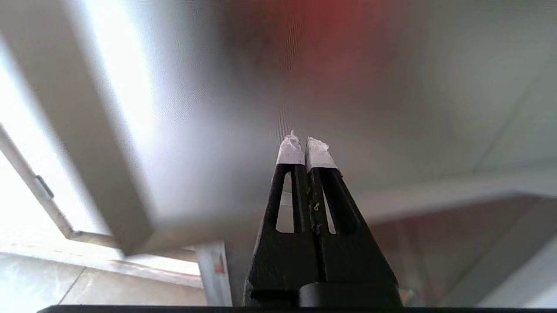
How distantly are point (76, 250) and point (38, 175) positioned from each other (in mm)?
383

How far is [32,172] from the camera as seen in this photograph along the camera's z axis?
889 mm

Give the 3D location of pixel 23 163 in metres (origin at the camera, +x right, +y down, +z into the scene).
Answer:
(-0.795, 0.019, 0.861)

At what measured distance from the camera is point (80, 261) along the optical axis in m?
1.139

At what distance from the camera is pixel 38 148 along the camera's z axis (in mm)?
815

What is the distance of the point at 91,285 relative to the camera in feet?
3.636

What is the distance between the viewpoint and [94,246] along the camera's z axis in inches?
42.08

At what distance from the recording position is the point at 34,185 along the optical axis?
0.907m

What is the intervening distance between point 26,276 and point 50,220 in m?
0.345

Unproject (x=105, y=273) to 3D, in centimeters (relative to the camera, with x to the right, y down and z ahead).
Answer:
(-71.8, 48.0, 114.3)

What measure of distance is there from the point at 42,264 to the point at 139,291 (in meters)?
0.445

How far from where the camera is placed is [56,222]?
101.5 centimetres

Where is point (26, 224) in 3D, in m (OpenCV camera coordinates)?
(-0.953, 0.254, 1.045)

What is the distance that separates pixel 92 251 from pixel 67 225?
13.6cm

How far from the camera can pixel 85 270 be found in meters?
1.148

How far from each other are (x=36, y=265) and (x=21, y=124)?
0.734m

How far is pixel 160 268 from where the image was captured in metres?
1.079
